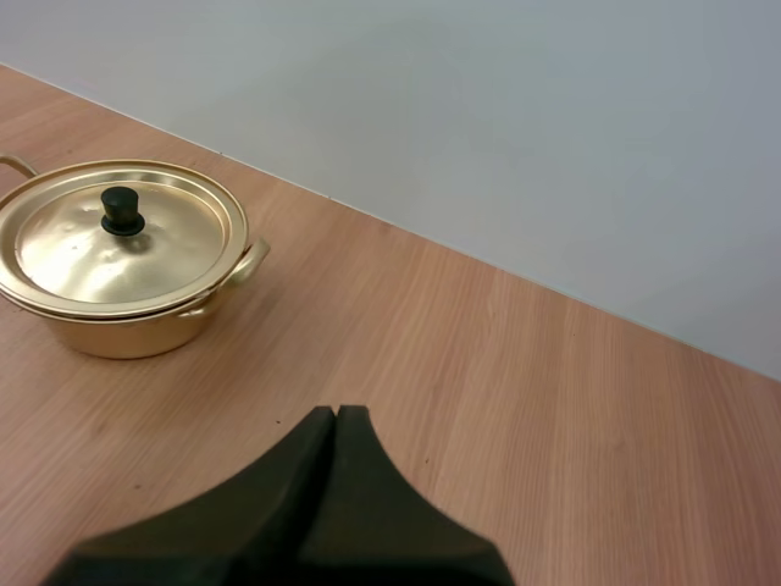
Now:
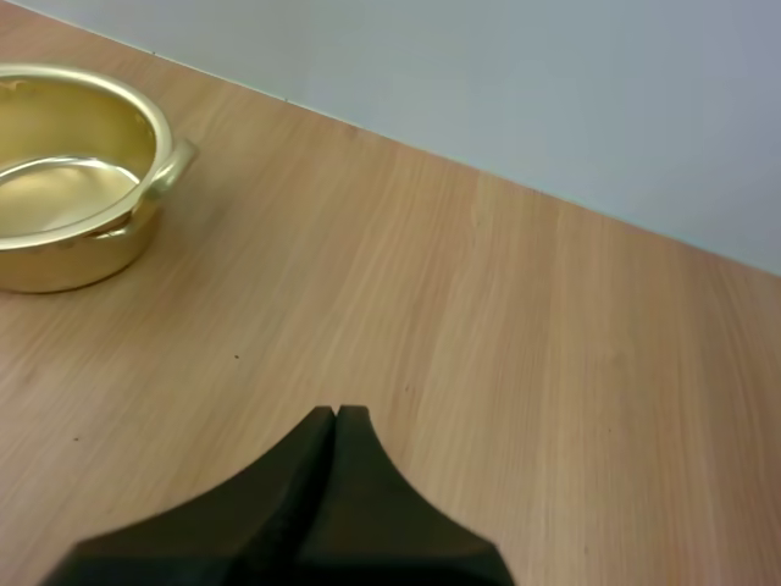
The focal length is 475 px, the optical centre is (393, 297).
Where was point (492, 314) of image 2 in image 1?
[505, 398]
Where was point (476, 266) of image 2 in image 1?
[491, 354]
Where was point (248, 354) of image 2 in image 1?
[288, 422]
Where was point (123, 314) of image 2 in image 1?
[183, 378]
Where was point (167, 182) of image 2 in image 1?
[245, 274]
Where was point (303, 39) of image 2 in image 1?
[350, 152]
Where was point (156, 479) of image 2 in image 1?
hidden
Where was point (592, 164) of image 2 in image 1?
[596, 268]
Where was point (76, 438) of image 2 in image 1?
[136, 487]
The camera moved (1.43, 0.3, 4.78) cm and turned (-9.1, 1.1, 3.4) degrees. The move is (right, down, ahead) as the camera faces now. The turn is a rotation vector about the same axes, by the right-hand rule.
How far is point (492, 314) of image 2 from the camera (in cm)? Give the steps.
In image 1: (505, 398)
Lens distortion: small
Without the rotation = (505, 398) rotated by (9.1, -1.1, -3.4) degrees = (497, 315)
Disparity in x = 497 - 492 = 5 px, too small to triangulate
Depth: about 36.5 cm
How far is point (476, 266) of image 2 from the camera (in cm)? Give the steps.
In image 1: (491, 354)
Lens distortion: small
Without the rotation = (491, 354) rotated by (9.1, -1.1, -3.4) degrees = (482, 273)
Disparity in y = 273 - 266 = 7 px, too small to triangulate
Depth: about 39.0 cm
